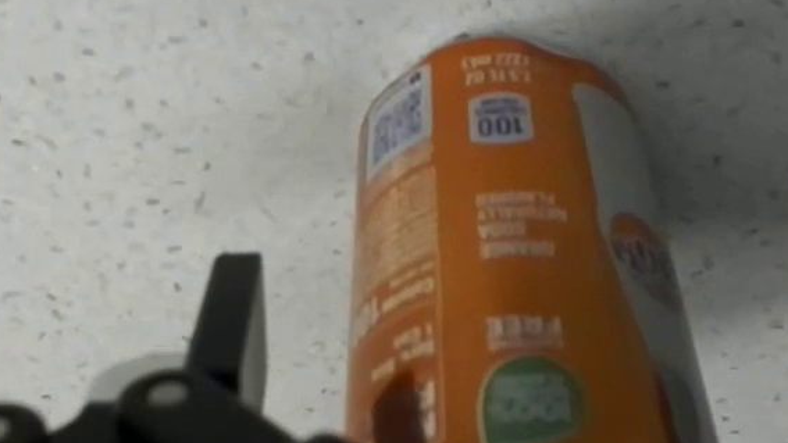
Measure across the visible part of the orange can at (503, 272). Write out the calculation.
Real size ≈ 5.2 cm
Edge pixels: (353, 281), (671, 262)
Size in pixels = sqrt((671 - 353)^2 + (281 - 262)^2) = 319 px
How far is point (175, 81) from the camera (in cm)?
21.0
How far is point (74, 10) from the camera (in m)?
0.20
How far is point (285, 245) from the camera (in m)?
0.24
